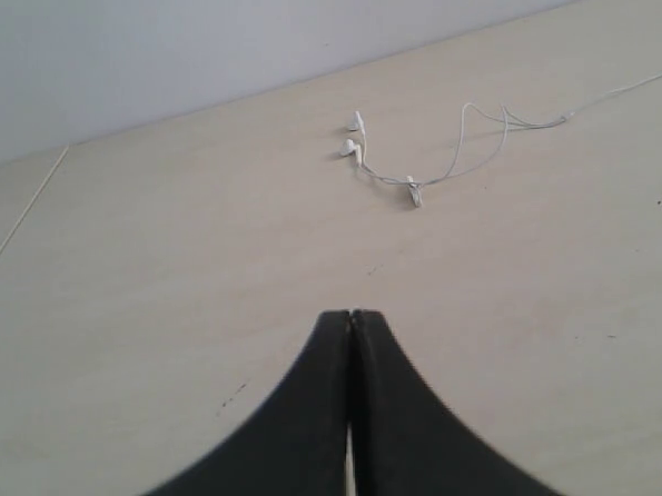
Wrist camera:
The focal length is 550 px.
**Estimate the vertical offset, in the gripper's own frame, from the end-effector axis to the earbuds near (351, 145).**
2 in down

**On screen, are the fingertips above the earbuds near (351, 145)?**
no

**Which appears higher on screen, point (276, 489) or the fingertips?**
the fingertips

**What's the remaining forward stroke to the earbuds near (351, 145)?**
15 in

